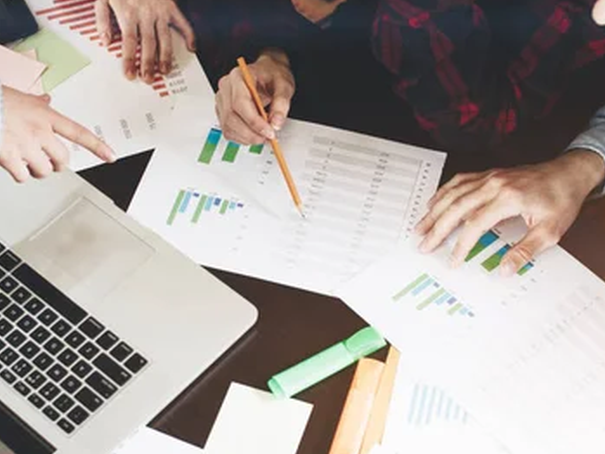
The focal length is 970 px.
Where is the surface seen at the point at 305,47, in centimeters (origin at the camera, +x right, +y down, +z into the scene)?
(0, -25, 134)

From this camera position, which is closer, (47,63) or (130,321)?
(130,321)

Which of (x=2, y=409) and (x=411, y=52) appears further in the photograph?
(x=411, y=52)

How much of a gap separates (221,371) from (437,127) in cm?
43

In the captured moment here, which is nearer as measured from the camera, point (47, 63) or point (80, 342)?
point (80, 342)

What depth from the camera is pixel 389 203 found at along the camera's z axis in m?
1.20

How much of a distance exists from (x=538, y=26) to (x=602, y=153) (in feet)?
0.67

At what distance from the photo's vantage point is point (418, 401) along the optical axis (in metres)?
1.07

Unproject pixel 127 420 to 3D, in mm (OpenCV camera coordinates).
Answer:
(-187, 206, 1034)

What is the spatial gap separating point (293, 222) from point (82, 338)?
0.29 metres

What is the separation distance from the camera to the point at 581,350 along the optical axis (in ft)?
3.58

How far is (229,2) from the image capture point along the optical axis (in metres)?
1.38

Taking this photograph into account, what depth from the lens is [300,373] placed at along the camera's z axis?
1072 mm

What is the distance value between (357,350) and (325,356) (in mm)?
37

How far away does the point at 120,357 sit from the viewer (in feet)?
3.50

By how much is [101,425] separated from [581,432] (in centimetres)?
51

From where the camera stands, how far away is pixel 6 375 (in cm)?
105

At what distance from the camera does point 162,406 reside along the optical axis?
1046 mm

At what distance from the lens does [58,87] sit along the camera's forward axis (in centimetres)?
128

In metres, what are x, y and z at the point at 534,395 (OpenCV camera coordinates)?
(0.25, 0.18, 1.06)

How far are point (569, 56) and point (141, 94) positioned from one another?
0.58 meters
